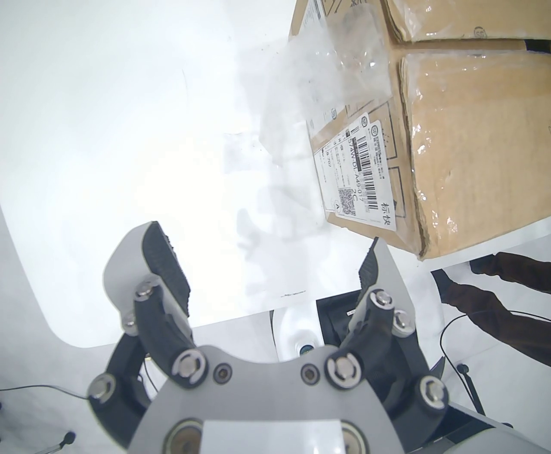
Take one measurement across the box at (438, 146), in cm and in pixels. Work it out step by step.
Physical size ≈ 13.2 cm
Opposite edges: (408, 250), (469, 40)
Apparent size = √((469 − 408)² + (250 − 40)²) = 219 px
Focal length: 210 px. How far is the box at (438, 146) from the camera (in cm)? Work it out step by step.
Depth = focal length × physical size ÷ apparent size = 210 × 13.2 ÷ 219 = 12.7 cm
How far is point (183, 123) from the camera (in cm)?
24.7
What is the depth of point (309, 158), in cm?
27.0
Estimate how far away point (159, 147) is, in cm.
24.9
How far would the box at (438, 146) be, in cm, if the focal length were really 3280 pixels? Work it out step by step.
Depth = focal length × physical size ÷ apparent size = 3280 × 13.2 ÷ 219 = 197.7 cm
